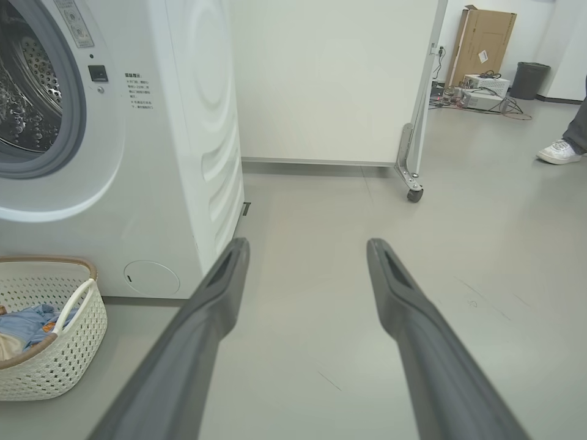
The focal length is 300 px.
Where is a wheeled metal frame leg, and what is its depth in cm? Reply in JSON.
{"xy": [416, 190], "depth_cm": 105.3}
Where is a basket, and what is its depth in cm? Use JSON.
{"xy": [19, 282], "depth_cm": 58.8}
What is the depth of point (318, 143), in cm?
111.8
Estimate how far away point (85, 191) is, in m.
0.512
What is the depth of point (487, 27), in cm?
248.6
